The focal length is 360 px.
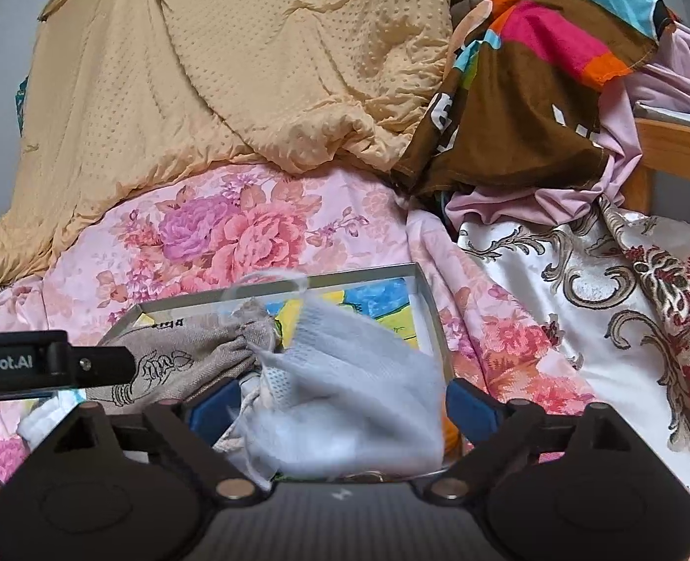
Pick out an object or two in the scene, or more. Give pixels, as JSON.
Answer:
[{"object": "pale grey face mask", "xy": [353, 394]}]

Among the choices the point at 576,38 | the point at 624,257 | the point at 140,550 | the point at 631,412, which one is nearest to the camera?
the point at 140,550

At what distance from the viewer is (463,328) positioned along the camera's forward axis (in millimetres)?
273

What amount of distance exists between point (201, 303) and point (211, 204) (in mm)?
197

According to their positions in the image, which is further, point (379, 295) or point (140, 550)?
point (379, 295)

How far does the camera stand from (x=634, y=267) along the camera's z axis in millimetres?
206

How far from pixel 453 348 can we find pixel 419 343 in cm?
3.9

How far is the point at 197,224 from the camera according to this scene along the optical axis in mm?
514

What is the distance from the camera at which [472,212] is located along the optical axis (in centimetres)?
40.5

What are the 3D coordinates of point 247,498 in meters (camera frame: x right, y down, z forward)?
(-0.016, 0.036, 0.052)

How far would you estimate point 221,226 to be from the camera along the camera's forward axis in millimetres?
507

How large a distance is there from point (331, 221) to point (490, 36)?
33.9 cm

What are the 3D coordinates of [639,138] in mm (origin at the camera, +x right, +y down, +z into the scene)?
(321, -159, 280)

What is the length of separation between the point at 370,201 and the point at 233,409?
447mm

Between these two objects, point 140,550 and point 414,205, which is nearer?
point 140,550

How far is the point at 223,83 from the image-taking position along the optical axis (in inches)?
25.07

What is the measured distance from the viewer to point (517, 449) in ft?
0.214

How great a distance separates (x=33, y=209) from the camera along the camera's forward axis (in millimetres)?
614
